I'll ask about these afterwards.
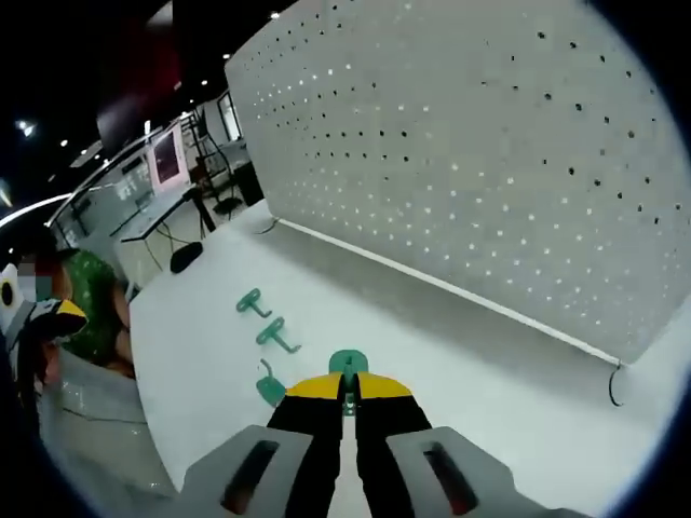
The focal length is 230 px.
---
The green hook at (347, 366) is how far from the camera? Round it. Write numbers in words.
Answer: thirteen centimetres
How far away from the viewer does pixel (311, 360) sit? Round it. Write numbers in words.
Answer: twenty-three centimetres
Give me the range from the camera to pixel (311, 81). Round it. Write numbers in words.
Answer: twenty centimetres
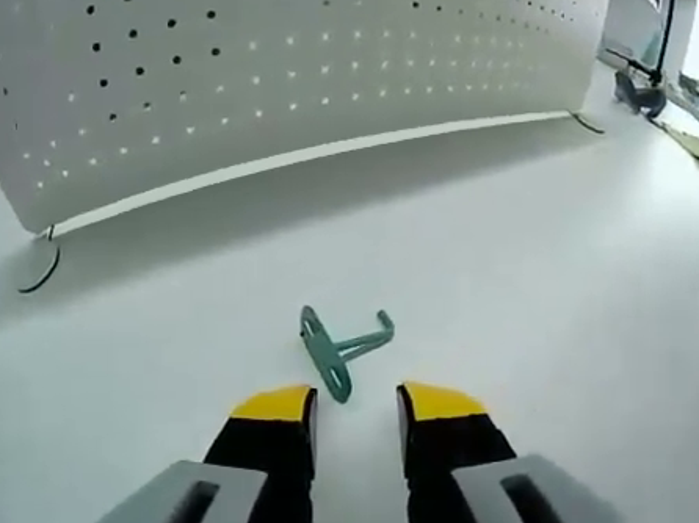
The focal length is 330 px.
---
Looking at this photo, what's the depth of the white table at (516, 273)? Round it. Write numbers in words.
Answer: nineteen centimetres
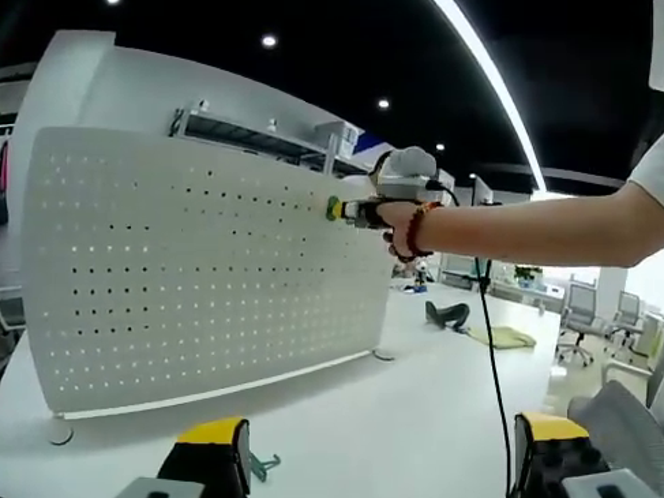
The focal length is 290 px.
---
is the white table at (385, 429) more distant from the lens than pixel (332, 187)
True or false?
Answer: false
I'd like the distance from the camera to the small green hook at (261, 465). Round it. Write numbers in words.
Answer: twenty-five centimetres
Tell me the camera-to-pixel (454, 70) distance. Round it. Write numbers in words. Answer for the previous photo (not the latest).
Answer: twenty-six centimetres
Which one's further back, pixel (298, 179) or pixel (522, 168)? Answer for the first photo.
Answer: pixel (298, 179)
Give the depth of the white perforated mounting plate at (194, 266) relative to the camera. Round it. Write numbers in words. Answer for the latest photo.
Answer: thirty-seven centimetres
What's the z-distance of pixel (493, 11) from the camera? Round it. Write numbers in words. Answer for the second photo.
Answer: twenty-three centimetres
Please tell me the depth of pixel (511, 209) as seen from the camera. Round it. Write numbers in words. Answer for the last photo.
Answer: twenty-six centimetres
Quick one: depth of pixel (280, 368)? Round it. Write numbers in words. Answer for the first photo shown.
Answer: twenty-three centimetres
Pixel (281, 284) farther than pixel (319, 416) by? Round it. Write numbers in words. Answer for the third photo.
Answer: eight centimetres
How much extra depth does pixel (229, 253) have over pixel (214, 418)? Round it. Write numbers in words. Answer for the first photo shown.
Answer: twenty-five centimetres
